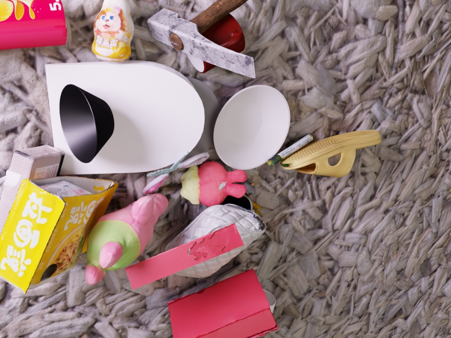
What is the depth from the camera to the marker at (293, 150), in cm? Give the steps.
Edge pixels: (268, 164), (312, 135)
Actual span parallel to the image plane ≈ 11.2 cm
Span in pixels = √((312 − 268)² + (164 − 135)²) = 53 px
Focal length ≈ 430 px
Distance from the camera = focal length × actual span / span in pixels = 430 × 11.2 / 53 = 90.9 cm
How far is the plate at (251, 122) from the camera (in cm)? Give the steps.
Edge pixels: (251, 86), (251, 169)
Actual span parallel to the image plane ≈ 16.7 cm
Span in pixels = 169 − 86 = 83 px
Distance from the camera = focal length × actual span / span in pixels = 430 × 16.7 / 83 = 86.5 cm
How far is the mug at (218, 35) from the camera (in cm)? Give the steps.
Edge pixels: (190, 62), (241, 28)
Actual span parallel to the image plane ≈ 10.3 cm
Span in pixels = √((241 − 190)² + (62 − 28)²) = 61 px
Distance from the camera = focal length × actual span / span in pixels = 430 × 10.3 / 61 = 72.6 cm
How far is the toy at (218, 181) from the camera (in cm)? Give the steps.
Edge pixels: (181, 179), (247, 179)
Actual span parallel to the image plane ≈ 13.1 cm
Span in pixels = 247 − 181 = 66 px
Distance from the camera = focal length × actual span / span in pixels = 430 × 13.1 / 66 = 85.3 cm
